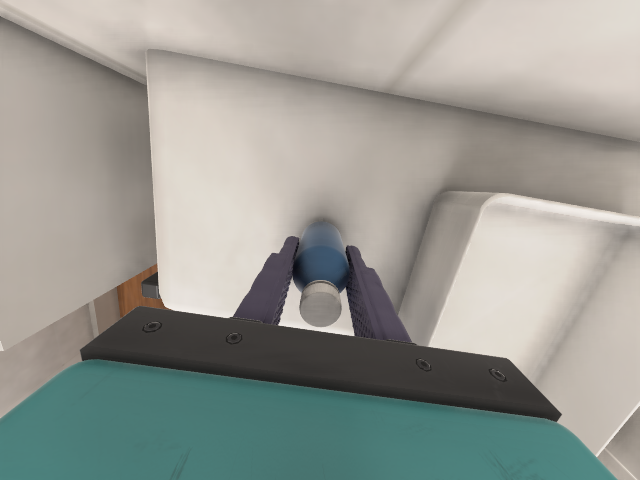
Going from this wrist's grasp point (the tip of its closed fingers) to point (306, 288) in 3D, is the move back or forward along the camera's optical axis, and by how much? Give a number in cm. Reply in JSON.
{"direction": "back", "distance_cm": 7.7}

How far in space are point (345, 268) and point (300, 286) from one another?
34 mm

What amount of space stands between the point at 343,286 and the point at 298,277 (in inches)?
1.29

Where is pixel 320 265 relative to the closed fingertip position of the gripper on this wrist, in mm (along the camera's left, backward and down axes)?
(1, 59, 5)

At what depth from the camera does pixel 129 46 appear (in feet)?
0.667

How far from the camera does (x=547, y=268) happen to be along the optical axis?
9.97 inches

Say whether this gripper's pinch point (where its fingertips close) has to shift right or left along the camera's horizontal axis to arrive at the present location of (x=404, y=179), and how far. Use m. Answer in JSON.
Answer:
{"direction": "right", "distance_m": 0.085}

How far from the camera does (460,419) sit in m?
0.054

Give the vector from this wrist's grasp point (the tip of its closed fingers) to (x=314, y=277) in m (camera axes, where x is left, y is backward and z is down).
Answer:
(0.005, 0.065, 0.012)

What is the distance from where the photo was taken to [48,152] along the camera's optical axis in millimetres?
235

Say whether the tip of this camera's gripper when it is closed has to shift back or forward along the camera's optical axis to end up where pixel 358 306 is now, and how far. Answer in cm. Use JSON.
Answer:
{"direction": "back", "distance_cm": 8.1}

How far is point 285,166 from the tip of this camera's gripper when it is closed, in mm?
95

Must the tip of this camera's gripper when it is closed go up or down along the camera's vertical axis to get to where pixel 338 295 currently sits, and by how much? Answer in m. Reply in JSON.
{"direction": "down", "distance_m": 0.020}

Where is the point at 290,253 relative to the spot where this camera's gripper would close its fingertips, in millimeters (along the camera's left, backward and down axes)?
(23, 44, -2)

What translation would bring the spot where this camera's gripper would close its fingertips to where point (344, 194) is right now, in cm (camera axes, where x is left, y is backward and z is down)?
(-2.5, -2.6, -6.0)

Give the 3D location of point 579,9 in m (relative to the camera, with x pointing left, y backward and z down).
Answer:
(-0.101, -0.088, -0.090)

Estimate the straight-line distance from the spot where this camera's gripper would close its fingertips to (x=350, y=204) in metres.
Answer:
0.066

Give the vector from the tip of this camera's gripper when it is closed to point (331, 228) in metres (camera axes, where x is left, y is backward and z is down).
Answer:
(-0.010, -0.012, -0.023)

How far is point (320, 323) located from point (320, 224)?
116mm

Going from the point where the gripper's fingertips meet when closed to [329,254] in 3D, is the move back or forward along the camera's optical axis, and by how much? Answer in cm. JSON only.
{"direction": "back", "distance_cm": 5.1}
